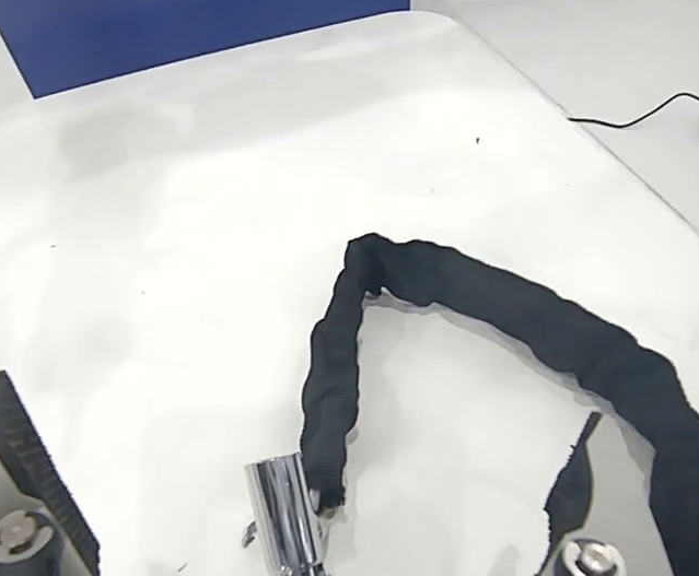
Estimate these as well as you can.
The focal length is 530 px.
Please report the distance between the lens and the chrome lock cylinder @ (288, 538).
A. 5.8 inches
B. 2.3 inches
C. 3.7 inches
A
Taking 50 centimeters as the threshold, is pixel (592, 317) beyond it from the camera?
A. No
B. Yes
A
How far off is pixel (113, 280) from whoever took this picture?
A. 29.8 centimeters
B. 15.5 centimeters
A
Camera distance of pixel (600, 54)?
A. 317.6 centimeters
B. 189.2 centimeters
B
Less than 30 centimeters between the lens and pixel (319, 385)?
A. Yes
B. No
A
